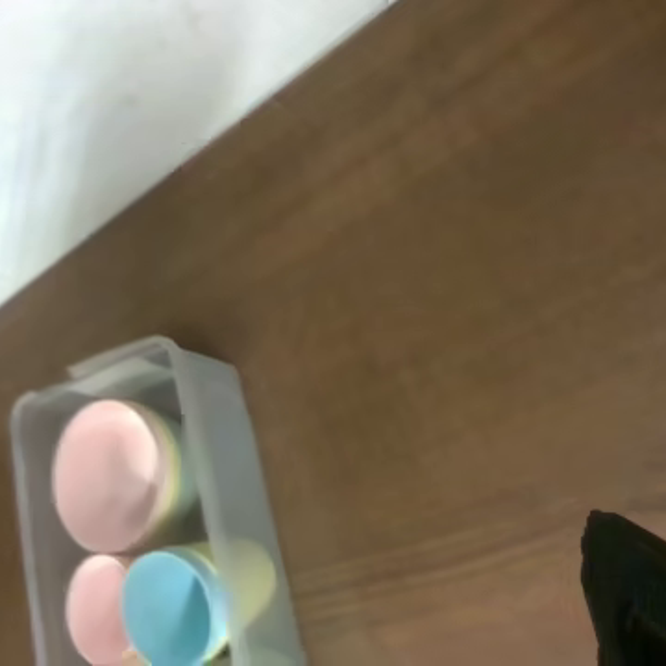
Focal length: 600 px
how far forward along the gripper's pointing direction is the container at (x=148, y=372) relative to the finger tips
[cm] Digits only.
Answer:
36.4
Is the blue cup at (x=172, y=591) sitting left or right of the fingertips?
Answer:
left
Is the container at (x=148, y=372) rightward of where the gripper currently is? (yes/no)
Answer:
no
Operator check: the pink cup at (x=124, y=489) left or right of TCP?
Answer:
left
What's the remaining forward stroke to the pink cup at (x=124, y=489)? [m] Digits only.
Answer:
0.318
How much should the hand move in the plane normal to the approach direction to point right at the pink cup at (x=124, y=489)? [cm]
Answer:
left 11.6 / down 24.9
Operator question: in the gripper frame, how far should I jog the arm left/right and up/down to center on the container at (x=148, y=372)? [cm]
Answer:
left 9.8 / down 16.6
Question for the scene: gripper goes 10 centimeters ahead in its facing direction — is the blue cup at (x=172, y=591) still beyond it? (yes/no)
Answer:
yes
